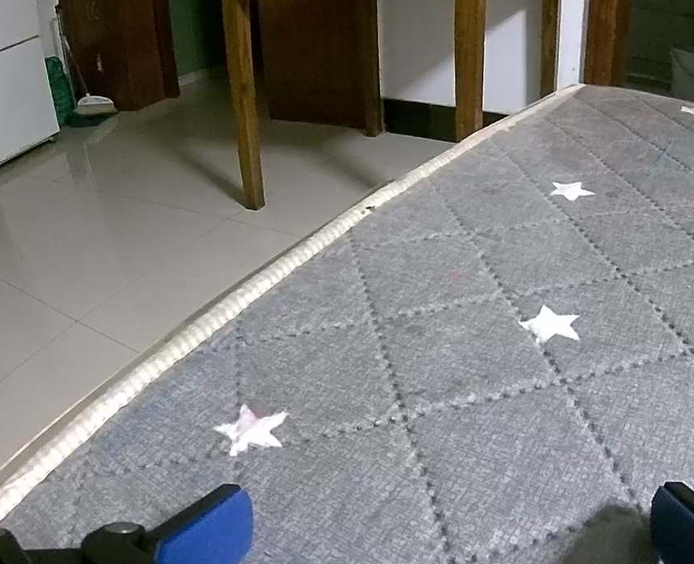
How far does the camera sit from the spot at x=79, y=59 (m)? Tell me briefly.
From where the picture was taken, the spot at x=79, y=59 is about 3.39m away.
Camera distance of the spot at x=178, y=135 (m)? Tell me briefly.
The spot at x=178, y=135 lies at roughly 2.72m from the camera.
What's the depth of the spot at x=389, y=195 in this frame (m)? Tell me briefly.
Relative to the camera, the spot at x=389, y=195 sits at a depth of 0.32m.
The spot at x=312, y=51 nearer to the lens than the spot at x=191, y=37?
Yes
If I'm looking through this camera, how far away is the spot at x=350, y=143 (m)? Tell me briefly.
The camera sees the spot at x=350, y=143 at a depth of 2.37m.
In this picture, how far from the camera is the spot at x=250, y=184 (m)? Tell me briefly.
Along the camera's viewing axis, the spot at x=250, y=184 is 1.88m out.
